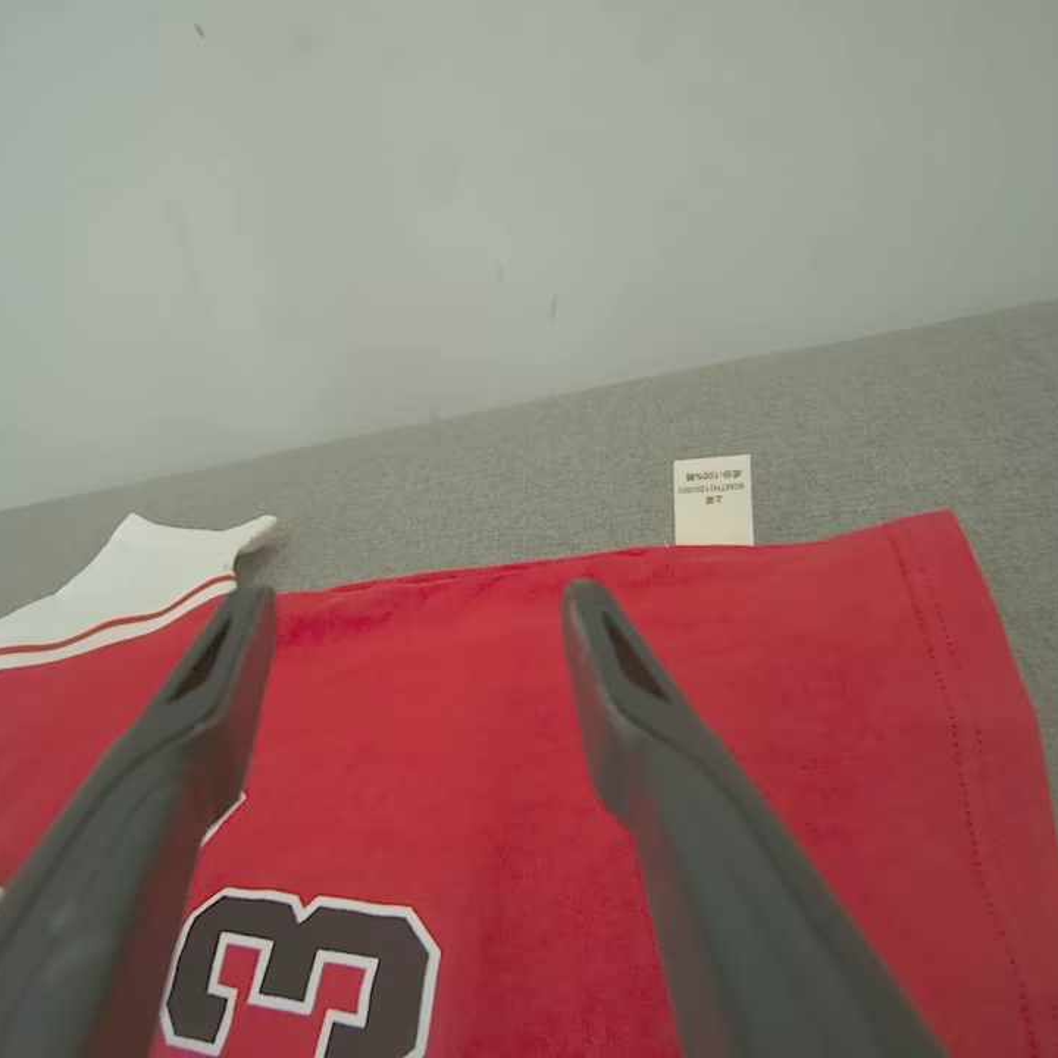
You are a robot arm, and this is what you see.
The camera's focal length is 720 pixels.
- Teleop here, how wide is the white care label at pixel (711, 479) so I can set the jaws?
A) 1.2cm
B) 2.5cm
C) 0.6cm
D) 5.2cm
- B)
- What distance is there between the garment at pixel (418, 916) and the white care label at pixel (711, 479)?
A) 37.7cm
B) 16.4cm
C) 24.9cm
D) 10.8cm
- B)
